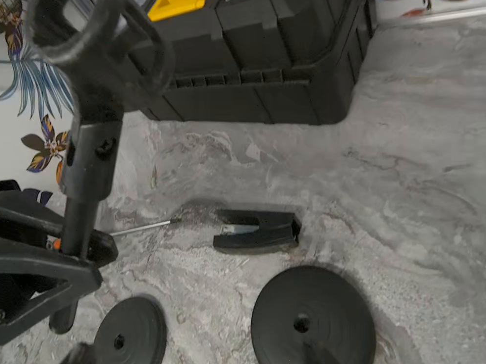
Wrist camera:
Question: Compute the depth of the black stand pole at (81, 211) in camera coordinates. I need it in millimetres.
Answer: about 166 mm

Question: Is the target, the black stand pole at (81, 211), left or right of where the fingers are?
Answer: left

